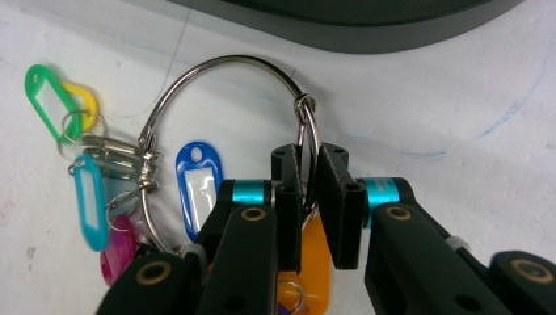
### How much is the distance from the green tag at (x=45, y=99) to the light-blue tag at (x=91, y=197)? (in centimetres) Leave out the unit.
6.5

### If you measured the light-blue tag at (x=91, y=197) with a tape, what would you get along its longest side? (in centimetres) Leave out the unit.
4.8

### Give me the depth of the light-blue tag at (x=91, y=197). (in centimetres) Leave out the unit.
13.8

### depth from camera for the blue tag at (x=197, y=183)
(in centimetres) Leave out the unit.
13.1

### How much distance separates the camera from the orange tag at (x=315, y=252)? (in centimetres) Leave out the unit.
10.8

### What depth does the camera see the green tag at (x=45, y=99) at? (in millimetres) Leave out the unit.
155

